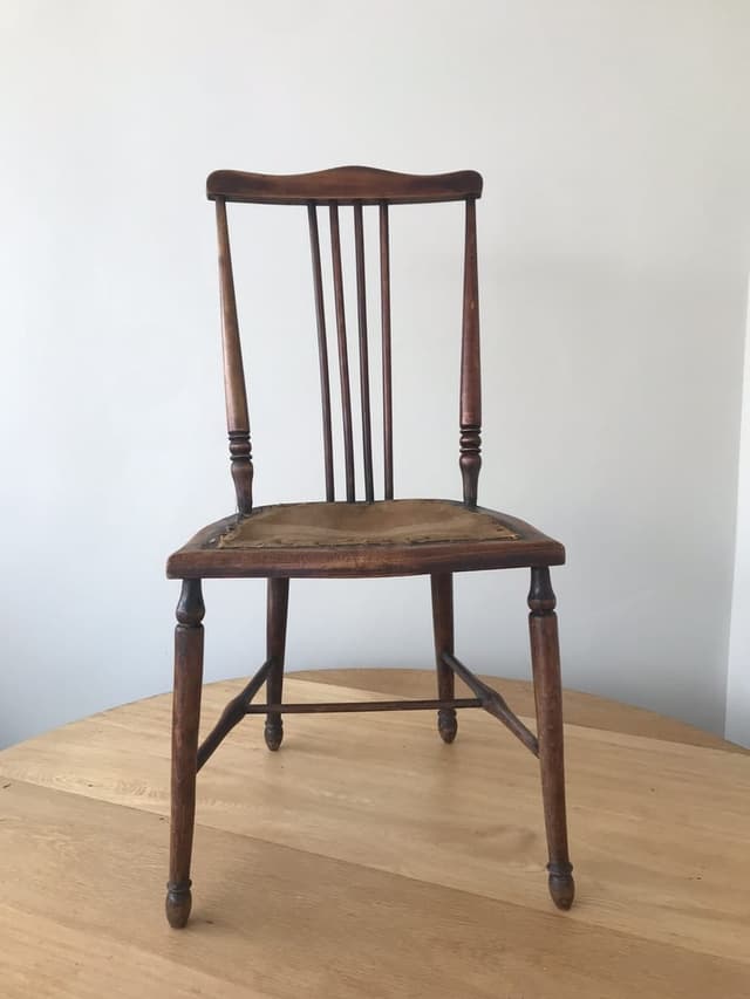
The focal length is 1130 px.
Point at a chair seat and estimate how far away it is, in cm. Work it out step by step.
Location: (363, 541)
Opposite edges: (170, 559), (557, 541)
Apparent size = sqrt((557 - 170)**2 + (559 - 541)**2) = 387 px
Actual size ~ 38.5 cm
Distance from the camera = focal length * actual size / apparent size = 1130 * 38.5 / 387 = 112.4 cm
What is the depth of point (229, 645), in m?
1.85
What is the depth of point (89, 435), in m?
1.82
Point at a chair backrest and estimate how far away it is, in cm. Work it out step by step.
Location: (354, 197)
Opposite edges: (338, 169), (366, 499)
Apparent size = sqrt((366 - 338)**2 + (499 - 169)**2) = 331 px
Actual size ~ 41.8 cm
Distance from the camera = focal length * actual size / apparent size = 1130 * 41.8 / 331 = 142.7 cm
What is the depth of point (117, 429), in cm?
180.3
